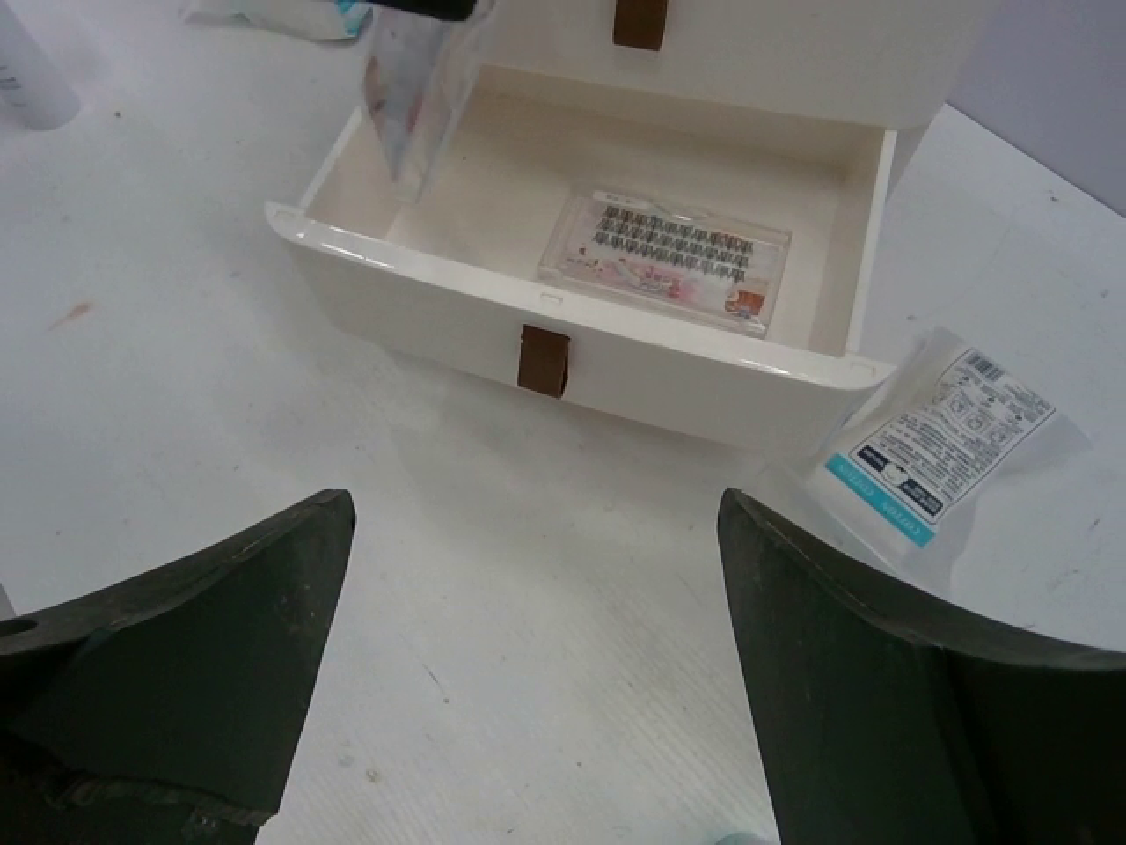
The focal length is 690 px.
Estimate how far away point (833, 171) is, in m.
0.362
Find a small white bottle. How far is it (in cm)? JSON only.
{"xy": [32, 87], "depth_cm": 50.3}
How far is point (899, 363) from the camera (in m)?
0.426
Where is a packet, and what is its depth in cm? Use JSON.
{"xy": [956, 423], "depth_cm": 35.3}
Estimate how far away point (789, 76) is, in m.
0.293
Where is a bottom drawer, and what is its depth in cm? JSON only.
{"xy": [431, 280], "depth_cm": 28.0}
